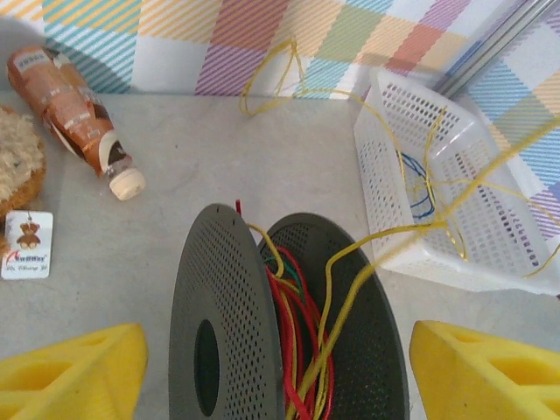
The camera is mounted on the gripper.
### How far should the jaws open to grab the bottle at (44, 76)? Use cm. Number only.
5.3

### What is the real-world size of the bottle at (44, 76) at its longest? Use cm. Number only.
16.9

### Need depth of the brown plush toy at (22, 148) from the camera. Use cm. Number only.
25.8

### How far away from the viewer does the bottle at (44, 76) sit? Use cm. Number only.
31.8

